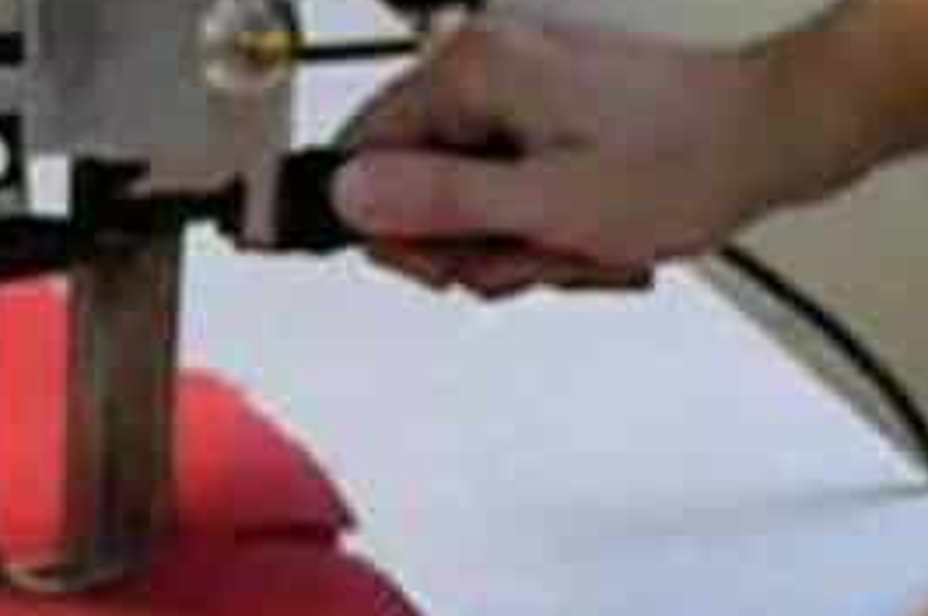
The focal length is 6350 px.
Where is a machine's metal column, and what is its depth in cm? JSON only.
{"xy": [120, 407], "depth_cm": 193.9}
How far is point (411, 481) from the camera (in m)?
2.15
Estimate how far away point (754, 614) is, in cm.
205.4
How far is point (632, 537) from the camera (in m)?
2.10
